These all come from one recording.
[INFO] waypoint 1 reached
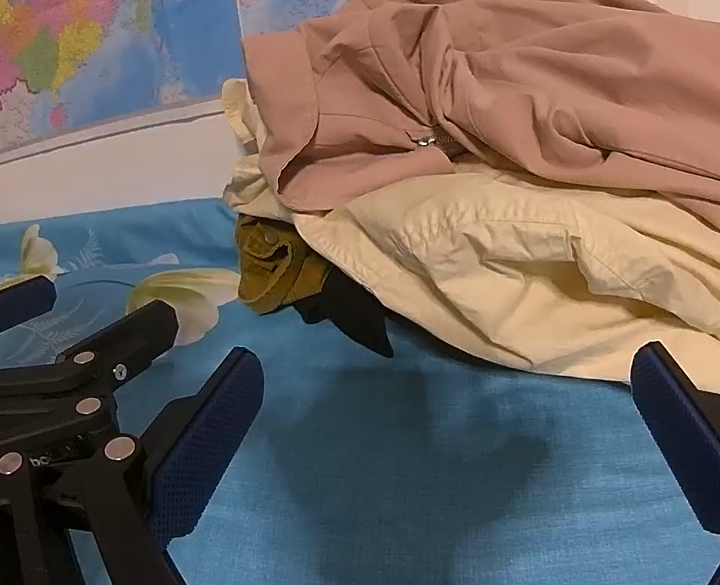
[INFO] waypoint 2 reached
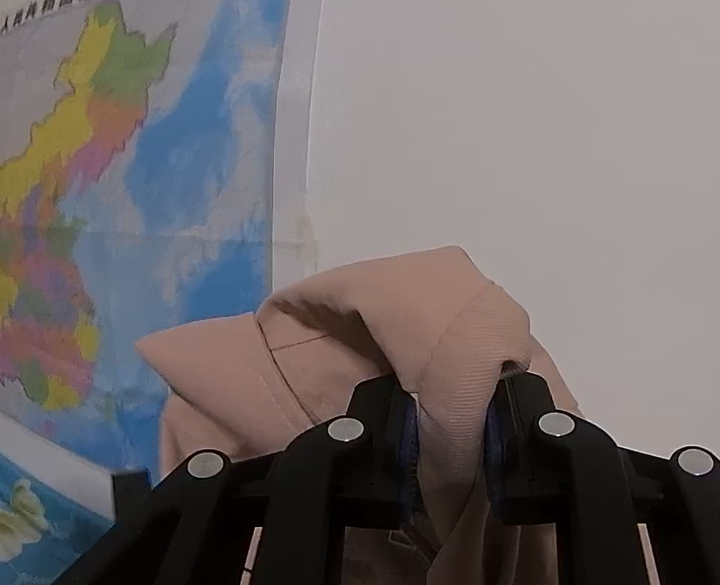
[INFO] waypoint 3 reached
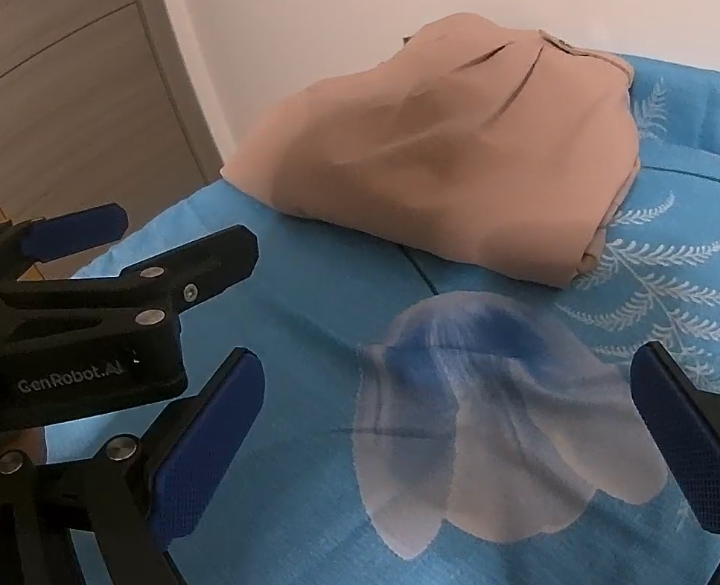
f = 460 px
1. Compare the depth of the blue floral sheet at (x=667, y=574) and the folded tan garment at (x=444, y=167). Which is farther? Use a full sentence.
Of the blue floral sheet at (x=667, y=574) and the folded tan garment at (x=444, y=167), the more distant from the viewpoint is the folded tan garment.
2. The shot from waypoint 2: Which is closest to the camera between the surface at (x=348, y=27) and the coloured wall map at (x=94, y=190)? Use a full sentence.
Between the coloured wall map at (x=94, y=190) and the surface at (x=348, y=27), the nearer to the camera turns out to be the surface at (x=348, y=27).
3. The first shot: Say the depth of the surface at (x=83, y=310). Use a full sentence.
Seen from the camera, the surface at (x=83, y=310) lies at a depth of 43.0 centimetres.
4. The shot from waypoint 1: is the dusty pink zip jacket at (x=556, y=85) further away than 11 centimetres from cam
Yes
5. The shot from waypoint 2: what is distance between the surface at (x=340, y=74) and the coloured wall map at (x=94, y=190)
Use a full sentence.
The Euclidean distance from the surface at (x=340, y=74) to the coloured wall map at (x=94, y=190) measures 31.7 centimetres.
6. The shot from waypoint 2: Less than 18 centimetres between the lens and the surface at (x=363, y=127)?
No
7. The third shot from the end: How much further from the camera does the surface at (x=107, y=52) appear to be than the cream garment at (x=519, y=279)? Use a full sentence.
With the cream garment at (x=519, y=279) set to zero depth, the surface at (x=107, y=52) sits at 20.1 centimetres.
